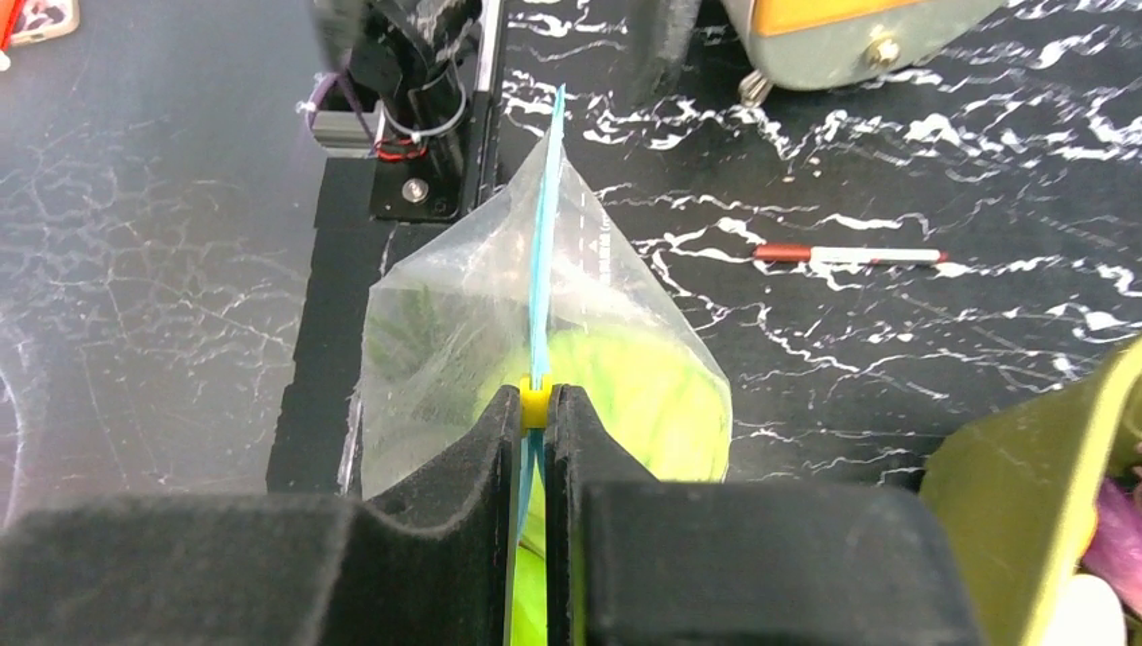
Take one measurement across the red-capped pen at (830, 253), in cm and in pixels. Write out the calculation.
True span ≈ 14.2 cm
Endpoints: (754, 252), (947, 257)
Apparent span = √((947 − 754)² + (257 − 252)²) = 193 px
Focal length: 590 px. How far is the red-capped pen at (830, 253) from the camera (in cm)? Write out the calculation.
Depth = focal length × true span ÷ apparent span = 590 × 14.2 ÷ 193 = 43.4 cm
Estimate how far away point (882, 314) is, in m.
0.42
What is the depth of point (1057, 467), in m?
0.23
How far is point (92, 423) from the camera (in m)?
0.40
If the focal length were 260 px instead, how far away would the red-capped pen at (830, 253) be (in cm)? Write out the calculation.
Depth = focal length × true span ÷ apparent span = 260 × 14.2 ÷ 193 = 19.1 cm
